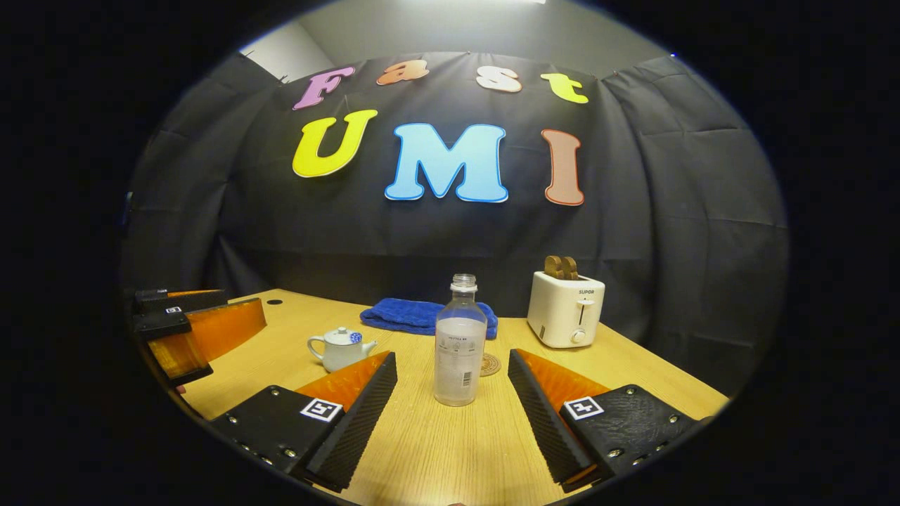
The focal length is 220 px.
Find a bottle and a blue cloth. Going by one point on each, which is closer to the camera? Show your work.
Bottle: at (460, 325), depth ≈ 21.5 cm
Blue cloth: at (401, 315), depth ≈ 49.9 cm
Comparison: 21.5 < 49.9
Closer: bottle
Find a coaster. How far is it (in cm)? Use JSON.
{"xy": [489, 360], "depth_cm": 35.7}
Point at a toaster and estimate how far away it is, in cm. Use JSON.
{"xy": [567, 299], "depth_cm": 37.6}
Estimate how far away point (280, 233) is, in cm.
60.4
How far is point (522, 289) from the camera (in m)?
0.62
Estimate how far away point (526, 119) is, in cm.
59.4
